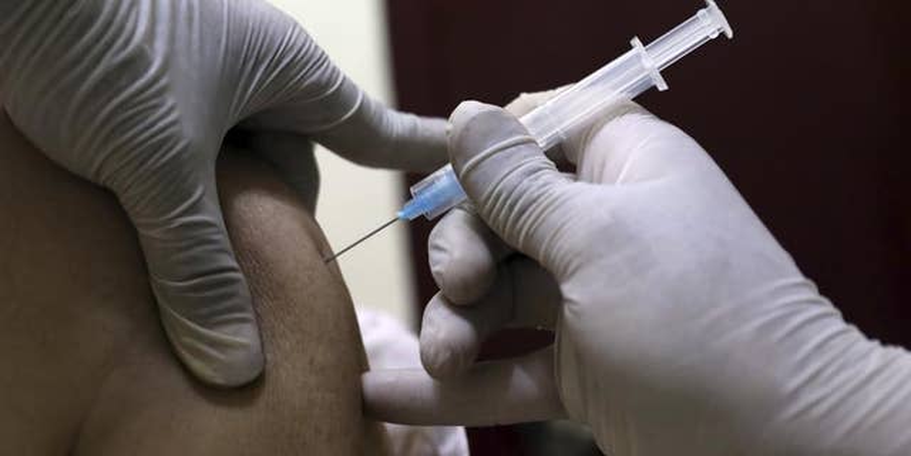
Find the distance between the needle near [360, 240] and the camera.
(1) 212 millimeters
(2) 338 millimeters
2

